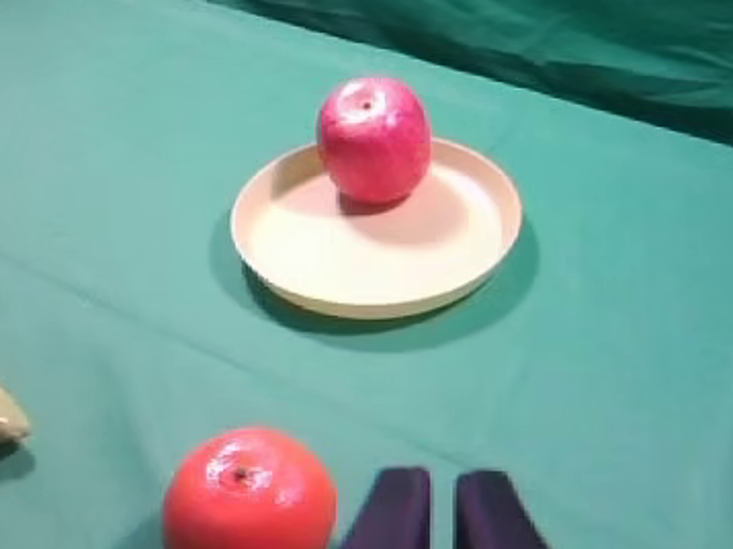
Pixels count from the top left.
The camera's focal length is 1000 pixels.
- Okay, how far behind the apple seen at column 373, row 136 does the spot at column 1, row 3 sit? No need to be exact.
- 12 in
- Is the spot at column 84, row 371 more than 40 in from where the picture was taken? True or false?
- false
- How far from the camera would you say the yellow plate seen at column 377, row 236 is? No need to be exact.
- 26 in
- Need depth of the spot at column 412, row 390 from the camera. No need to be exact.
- 22 in
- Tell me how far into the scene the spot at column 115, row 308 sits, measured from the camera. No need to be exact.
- 25 in
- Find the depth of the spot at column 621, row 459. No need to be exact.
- 20 in
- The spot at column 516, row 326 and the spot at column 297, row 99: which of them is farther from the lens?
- the spot at column 297, row 99
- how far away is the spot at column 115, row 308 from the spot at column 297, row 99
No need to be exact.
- 10 in
